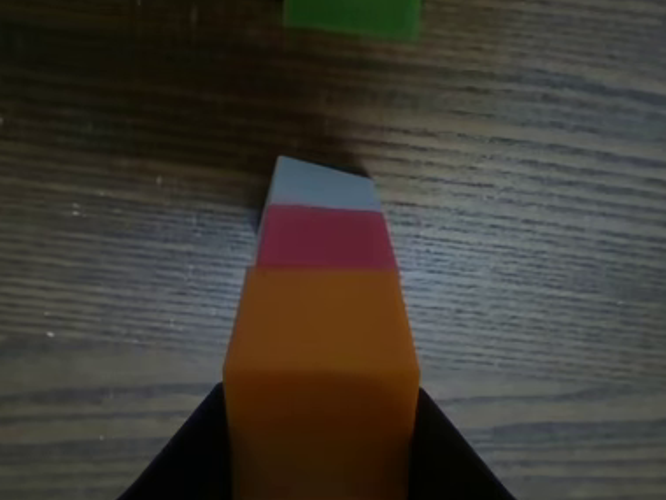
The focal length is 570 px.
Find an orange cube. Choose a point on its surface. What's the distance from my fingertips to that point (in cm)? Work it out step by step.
Where the fingertips would meet: pixel (313, 420), depth ≈ 9.6 cm
Orange cube: pixel (321, 358), depth ≈ 7.8 cm
Ahead = object depth - fingertip depth = 7.8 - 9.6 = -1.8 cm
Right of the fingertips ≈ 0.1 cm
Down from the fingertips ≈ -1.5 cm
Total distance = √(ahead² + right² + down²) = √((-1.8)² + 0.1² + (-1.5)²) = 2.3 cm
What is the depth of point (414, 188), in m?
0.149
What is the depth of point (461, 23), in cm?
13.4
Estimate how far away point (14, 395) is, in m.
0.175
